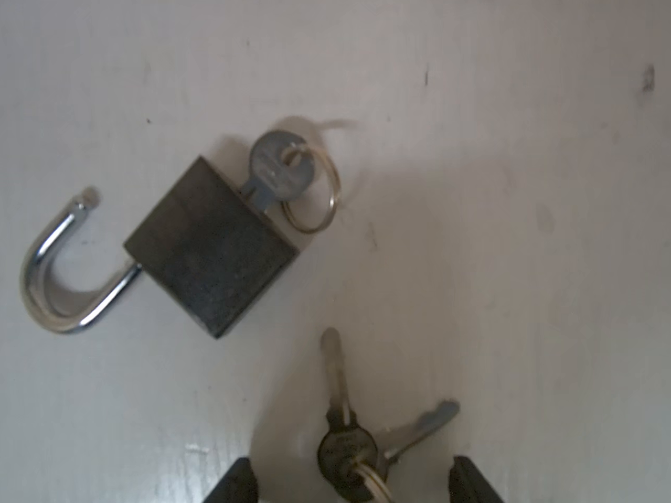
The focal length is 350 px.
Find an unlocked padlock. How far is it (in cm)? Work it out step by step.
Position in the image: (208, 244)
Opposite edges: (166, 194), (213, 336)
Size in pixels = √((213 - 166)² + (336 - 194)²) = 150 px
Real size ≈ 3.3 cm
Distance from the camera = focal length × real size / size in pixels = 350 × 3.3 / 150 = 7.7 cm
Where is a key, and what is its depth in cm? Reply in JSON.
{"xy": [281, 172], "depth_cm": 8.8}
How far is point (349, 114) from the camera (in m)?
0.093
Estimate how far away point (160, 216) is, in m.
0.083
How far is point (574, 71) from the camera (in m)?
0.095
